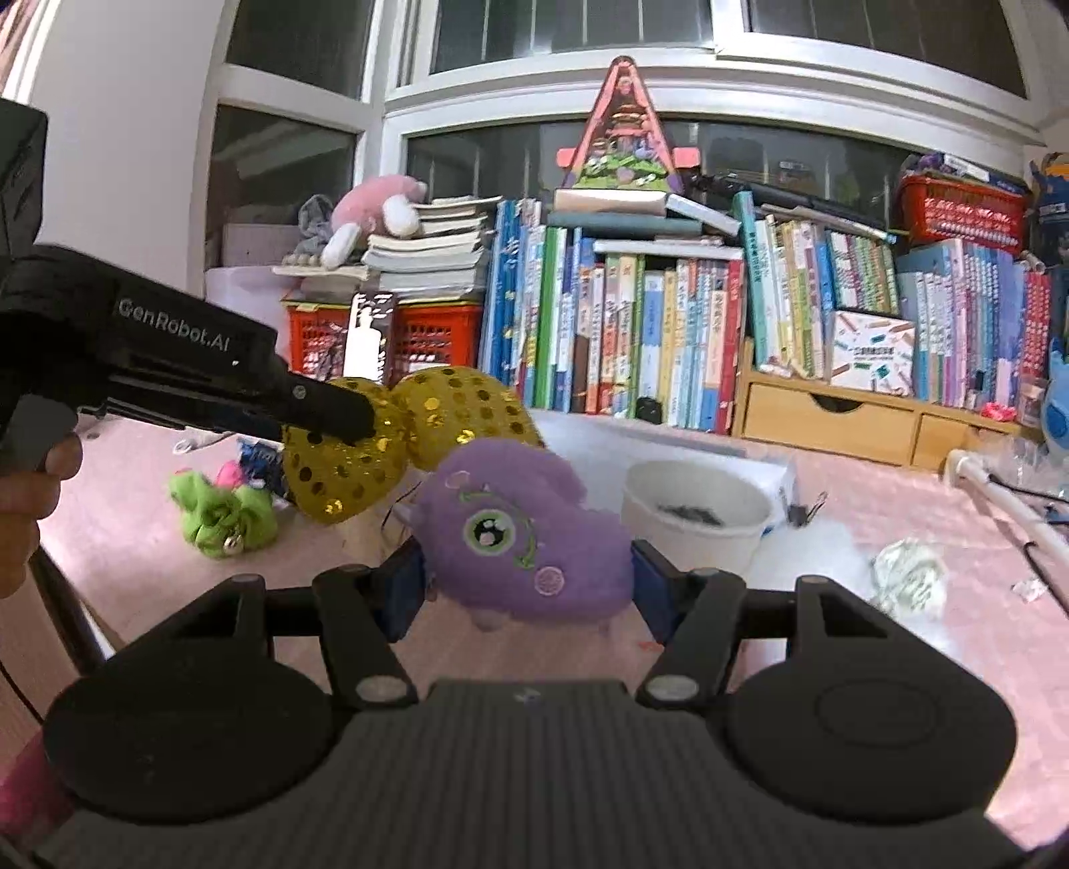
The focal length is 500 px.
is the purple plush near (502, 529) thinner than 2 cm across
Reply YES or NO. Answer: NO
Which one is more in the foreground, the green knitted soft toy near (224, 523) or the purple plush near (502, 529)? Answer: The purple plush
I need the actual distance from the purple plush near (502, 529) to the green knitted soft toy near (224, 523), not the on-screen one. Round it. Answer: 0.24 m
